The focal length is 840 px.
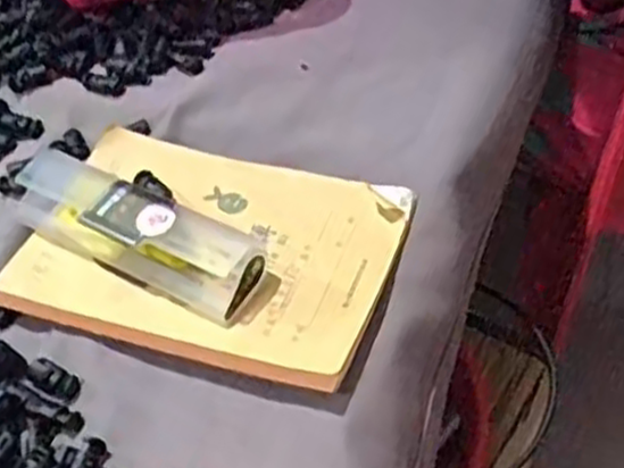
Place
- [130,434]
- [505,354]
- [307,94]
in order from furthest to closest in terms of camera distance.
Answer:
[505,354]
[307,94]
[130,434]

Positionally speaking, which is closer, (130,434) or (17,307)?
(130,434)

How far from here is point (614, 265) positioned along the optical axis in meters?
1.06

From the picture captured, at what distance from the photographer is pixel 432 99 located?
22.54 inches

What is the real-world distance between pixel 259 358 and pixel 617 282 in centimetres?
76.6

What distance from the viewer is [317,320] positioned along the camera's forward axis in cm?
44.7

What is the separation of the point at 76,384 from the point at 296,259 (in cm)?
13.4

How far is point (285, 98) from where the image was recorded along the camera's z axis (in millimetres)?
565

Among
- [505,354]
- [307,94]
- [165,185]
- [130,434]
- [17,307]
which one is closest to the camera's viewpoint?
[130,434]

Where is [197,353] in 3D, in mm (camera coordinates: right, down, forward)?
(-59, 62, 438)

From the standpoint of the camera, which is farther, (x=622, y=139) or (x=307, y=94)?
(x=622, y=139)

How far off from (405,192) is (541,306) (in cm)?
56.1

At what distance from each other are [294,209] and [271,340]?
9.3 cm

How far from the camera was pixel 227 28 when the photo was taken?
2.045 feet

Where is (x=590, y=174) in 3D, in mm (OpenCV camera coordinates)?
(255, -55, 762)

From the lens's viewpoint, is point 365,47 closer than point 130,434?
No

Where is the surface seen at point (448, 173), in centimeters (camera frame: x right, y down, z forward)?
(8.4, -3.8, 51.8)

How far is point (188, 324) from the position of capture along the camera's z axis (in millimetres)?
454

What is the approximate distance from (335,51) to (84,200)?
21.3cm

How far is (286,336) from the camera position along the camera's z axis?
44.4 cm

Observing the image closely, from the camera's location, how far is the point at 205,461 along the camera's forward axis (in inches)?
15.98

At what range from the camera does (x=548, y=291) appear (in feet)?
3.17

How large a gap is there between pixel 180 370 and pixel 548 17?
16.01 inches
